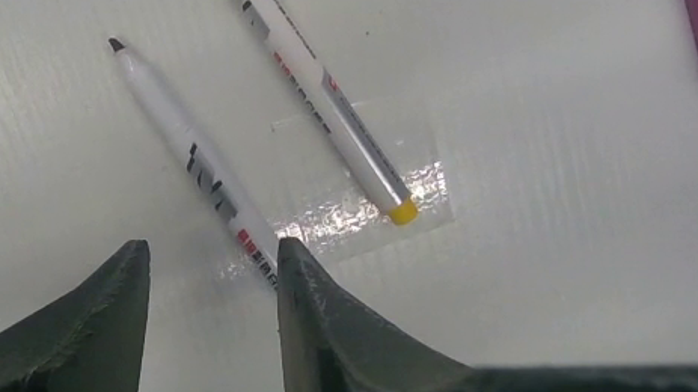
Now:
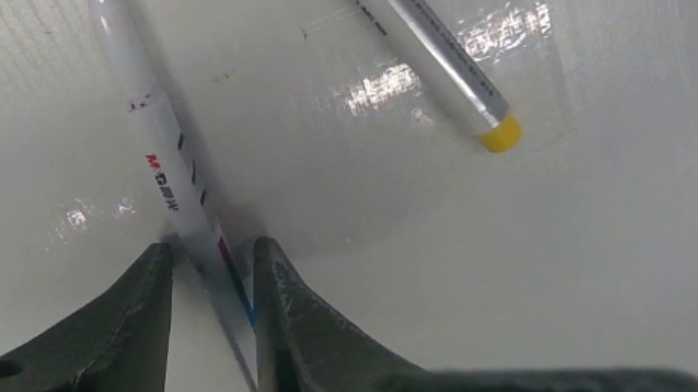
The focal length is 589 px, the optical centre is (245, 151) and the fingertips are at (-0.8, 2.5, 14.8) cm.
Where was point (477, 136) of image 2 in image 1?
[386, 211]
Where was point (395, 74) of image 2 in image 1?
[333, 163]
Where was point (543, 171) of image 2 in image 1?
[430, 245]
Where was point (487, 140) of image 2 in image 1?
[393, 215]
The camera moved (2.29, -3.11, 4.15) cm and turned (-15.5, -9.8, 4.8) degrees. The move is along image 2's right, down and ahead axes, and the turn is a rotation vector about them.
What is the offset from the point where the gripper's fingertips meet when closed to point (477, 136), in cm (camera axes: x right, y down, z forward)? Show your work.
Same point in image 1: (386, 211)
Lens distortion: small
Corrected for the turn = (386, 211) rotated by (15.5, 9.8, -4.8) degrees = (499, 32)
Parallax in y = 32 − 136 = -104 px
Pixels from centre = 32 − 151 = -119 px
Depth = (focal length × move down − pixels from centre × move ahead) / parallax = (589 × (-3.11) − (-119) × 4.15) / (-104) = (-1831.79 − (-493.85)) / (-104) = -1337.94 / (-104) = 12.9 cm
Right of the camera = (x − centre x) × depth / focal length = (477 − 245) × 12.9 / 589 = 5.1 cm
Down from the camera = (y − centre y) × depth / focal length = (136 − 151) × 12.9 / 589 = -0.3 cm
From the fingertips = (right, down, depth) − fingertips = (5.1, -0.3, 12.9) − (-0.8, 2.5, 14.8) = (5.9, -2.8, -1.9) cm
Between the fingers? no
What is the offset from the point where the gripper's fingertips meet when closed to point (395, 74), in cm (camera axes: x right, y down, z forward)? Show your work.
Same point in image 1: (333, 163)
Lens distortion: small
Corrected for the turn = (333, 163) rotated by (15.5, 9.8, -4.8) degrees = (439, -15)
Parallax in y = -15 − 74 = -89 px
Pixels from centre = -15 − 151 = -166 px
Depth = (focal length × move down − pixels from centre × move ahead) / parallax = (589 × (-3.11) − (-166) × 4.15) / (-89) = (-1831.79 − (-688.9)) / (-89) = -1142.89 / (-89) = 12.8 cm
Right of the camera = (x − centre x) × depth / focal length = (395 − 245) × 12.8 / 589 = 3.3 cm
Down from the camera = (y − centre y) × depth / focal length = (74 − 151) × 12.8 / 589 = -1.7 cm
From the fingertips = (right, down, depth) − fingertips = (3.3, -1.7, 12.8) − (-0.8, 2.5, 14.8) = (4.1, -4.2, -2.0) cm
Between the fingers? no
